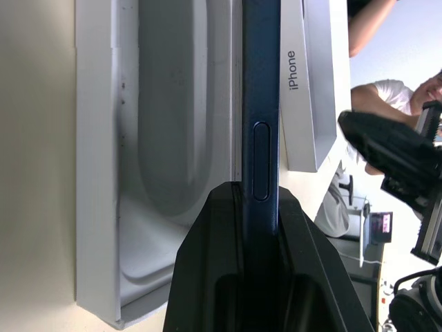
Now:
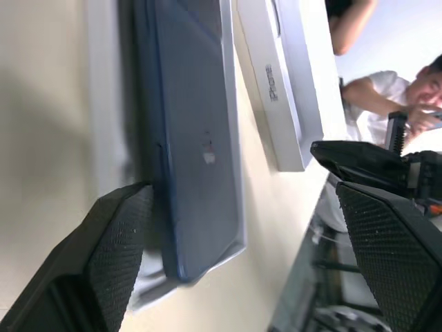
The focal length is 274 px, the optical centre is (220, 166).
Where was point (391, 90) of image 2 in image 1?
[396, 99]
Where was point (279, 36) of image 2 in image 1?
[303, 19]
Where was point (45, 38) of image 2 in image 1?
out of view
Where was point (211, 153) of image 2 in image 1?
moved
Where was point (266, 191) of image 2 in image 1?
hidden
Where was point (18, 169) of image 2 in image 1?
out of view
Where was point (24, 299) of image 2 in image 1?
on the gripper
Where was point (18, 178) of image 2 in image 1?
out of view
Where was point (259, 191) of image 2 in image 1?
hidden
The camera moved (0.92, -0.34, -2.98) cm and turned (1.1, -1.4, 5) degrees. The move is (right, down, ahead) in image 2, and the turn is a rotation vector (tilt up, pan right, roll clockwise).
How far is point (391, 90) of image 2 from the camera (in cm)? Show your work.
Same point in image 1: (396, 99)
Lens distortion: small
Corrected for the turn = (396, 99) rotated by (-1.1, 1.4, -5) degrees = (398, 88)
Disparity in x = 398 - 391 = 7 px, too small to triangulate
Estimated depth: about 117.2 cm
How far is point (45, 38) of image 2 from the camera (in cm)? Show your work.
Same point in image 1: out of view, so can't triangulate
Estimated depth: about 9.8 cm
